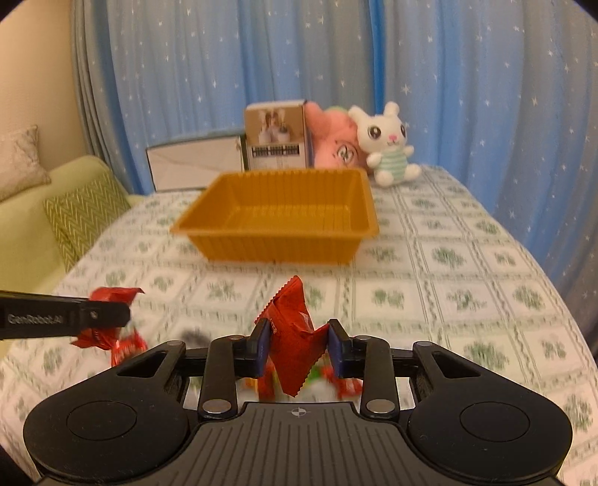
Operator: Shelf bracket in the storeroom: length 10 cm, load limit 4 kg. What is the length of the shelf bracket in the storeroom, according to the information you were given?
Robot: The shelf bracket is 10 cm long.
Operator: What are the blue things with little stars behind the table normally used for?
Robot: Covering a window
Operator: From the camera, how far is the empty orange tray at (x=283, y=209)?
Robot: Close to 0.503 meters.
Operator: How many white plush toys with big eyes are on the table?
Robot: One
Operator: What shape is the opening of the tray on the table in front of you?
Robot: Rectangular
